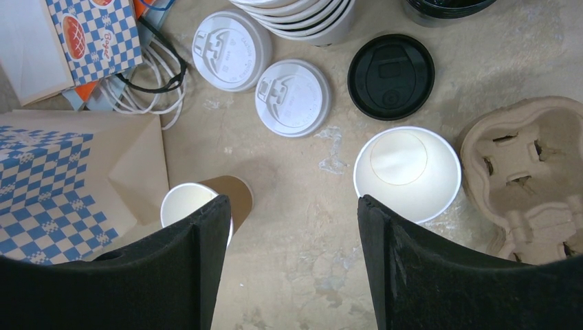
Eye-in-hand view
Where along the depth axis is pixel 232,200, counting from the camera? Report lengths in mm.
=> 332 millimetres
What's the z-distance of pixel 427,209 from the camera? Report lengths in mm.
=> 271 millimetres
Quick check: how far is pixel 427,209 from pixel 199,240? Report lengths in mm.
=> 229 millimetres
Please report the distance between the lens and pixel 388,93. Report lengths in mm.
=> 309 millimetres
